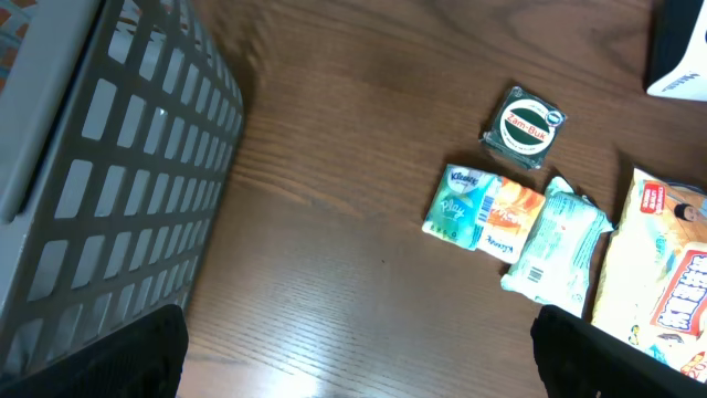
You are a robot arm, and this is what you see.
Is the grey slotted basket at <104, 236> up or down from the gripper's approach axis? down
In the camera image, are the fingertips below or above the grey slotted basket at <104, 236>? below
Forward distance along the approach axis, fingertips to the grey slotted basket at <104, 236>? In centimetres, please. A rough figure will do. approx. 9 centimeters
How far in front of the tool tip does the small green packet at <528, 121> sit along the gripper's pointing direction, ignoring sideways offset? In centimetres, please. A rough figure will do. approx. 29 centimeters
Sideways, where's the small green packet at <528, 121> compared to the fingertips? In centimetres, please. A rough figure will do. right by 17 centimeters
